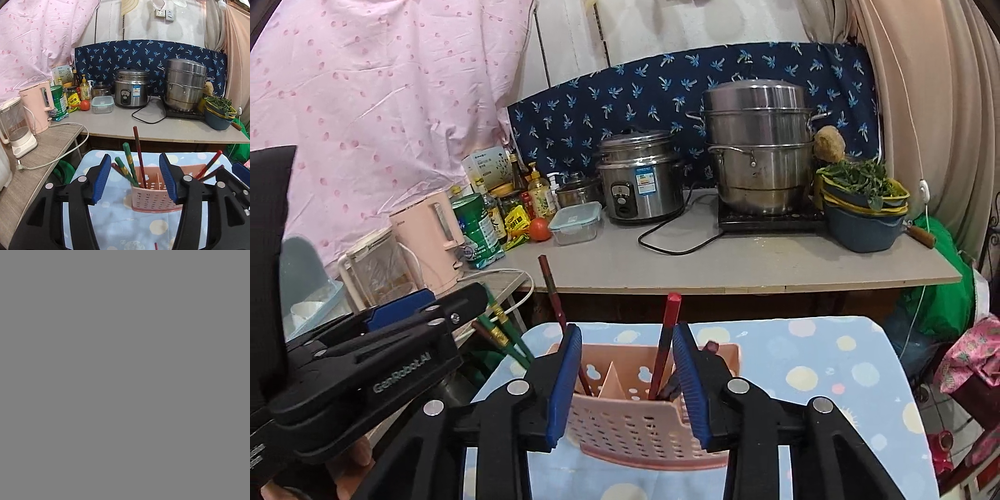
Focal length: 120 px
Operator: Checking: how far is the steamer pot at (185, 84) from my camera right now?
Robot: Approx. 587 millimeters.
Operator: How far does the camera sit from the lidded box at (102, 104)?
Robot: Approx. 732 millimeters.
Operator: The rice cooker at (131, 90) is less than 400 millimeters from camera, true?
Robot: No.
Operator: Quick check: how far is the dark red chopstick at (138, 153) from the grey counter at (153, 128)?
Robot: Approx. 373 millimeters.
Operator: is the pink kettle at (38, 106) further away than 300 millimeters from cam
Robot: Yes.
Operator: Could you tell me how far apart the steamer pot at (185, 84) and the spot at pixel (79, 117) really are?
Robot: Approx. 677 millimeters.
